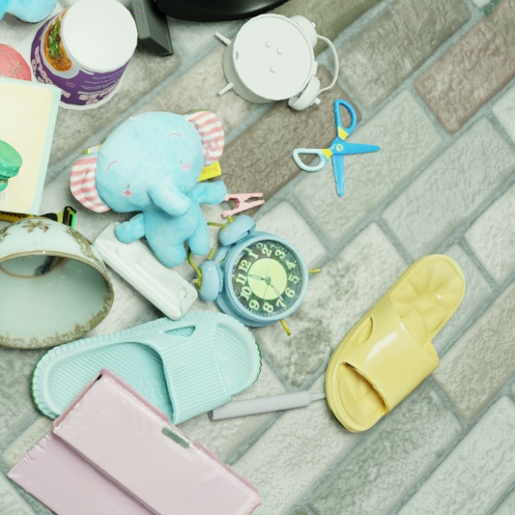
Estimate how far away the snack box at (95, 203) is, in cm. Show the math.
Edges: (81, 156), (220, 174)
True size across the line of sight ≈ 16.7 cm
Apparent size = √((220 − 81)² + (174 − 156)²) = 140 px
Focal length ≈ 890 px
Distance = focal length × true size / apparent size = 890 × 16.7 / 140 = 106.2 cm
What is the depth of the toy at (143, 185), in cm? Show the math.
Edges: (70, 188), (226, 189)
True size across the line of sight ≈ 17.4 cm
Apparent size = √((226 − 70)² + (189 − 188)²) = 156 px
Distance = focal length × true size / apparent size = 890 × 17.4 / 156 = 99.3 cm
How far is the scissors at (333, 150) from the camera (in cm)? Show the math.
Edges: (352, 104), (302, 169)
True size across the line of sight ≈ 10.6 cm
Apparent size = √((352 − 302)² + (169 − 104)²) = 82 px
Distance = focal length × true size / apparent size = 890 × 10.6 / 82 = 115.0 cm
